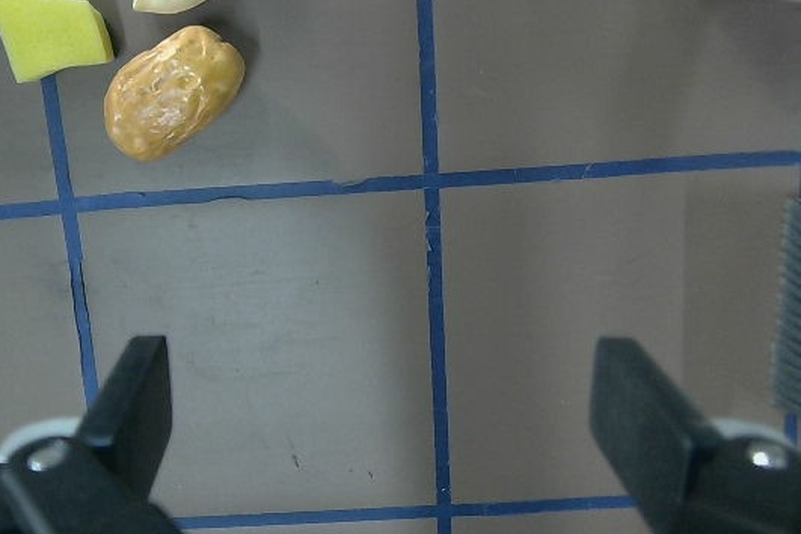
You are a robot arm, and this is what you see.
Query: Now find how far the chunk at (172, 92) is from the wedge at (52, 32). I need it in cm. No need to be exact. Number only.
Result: 9
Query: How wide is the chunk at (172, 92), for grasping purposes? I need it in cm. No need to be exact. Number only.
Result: 5
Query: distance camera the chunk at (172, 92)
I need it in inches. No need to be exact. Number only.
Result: 16
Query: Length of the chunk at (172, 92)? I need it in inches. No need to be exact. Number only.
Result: 4
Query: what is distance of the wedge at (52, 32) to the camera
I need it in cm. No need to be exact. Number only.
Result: 41
